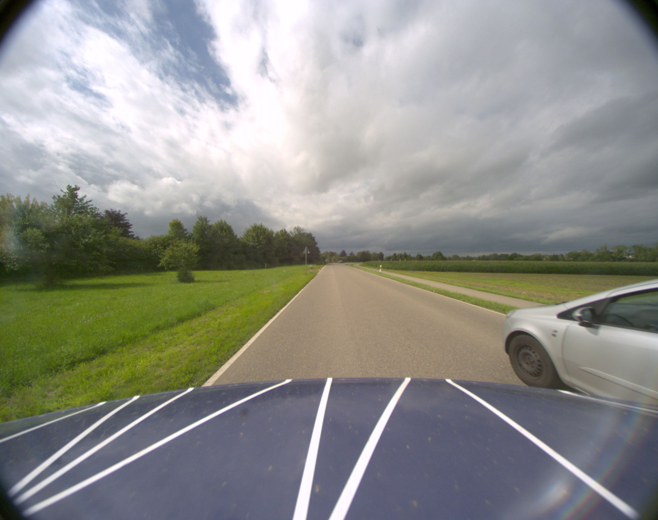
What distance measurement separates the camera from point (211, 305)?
29.4 ft

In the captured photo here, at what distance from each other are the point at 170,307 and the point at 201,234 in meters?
40.4

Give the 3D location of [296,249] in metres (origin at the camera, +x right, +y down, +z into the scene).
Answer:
(-10.11, -3.74, 68.95)

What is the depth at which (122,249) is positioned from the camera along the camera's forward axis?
31851 mm

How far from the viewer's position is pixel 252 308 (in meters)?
8.27

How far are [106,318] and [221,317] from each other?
405 centimetres

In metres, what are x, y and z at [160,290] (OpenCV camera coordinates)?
(-11.32, 1.85, 15.40)

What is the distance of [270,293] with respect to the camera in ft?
41.8

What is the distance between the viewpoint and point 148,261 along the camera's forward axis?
3597 cm

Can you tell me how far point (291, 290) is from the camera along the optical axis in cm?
1235

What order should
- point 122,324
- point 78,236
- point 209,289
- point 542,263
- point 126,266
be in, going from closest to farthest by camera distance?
point 122,324
point 209,289
point 78,236
point 126,266
point 542,263

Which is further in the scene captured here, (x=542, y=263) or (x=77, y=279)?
(x=542, y=263)

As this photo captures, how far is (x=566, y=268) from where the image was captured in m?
52.4

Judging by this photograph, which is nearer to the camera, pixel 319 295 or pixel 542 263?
pixel 319 295

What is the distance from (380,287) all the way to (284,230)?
59.8 m

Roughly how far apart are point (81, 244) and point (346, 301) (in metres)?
23.2

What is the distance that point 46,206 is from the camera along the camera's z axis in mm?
27585

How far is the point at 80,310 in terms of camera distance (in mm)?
10196

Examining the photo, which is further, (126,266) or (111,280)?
(126,266)

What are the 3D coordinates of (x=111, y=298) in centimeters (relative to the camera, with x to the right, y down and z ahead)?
(-1282, 209, 1354)

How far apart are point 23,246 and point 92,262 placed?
4.65m

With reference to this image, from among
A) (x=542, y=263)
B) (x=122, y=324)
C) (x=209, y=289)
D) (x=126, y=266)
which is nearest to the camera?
(x=122, y=324)

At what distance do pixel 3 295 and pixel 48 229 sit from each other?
564cm
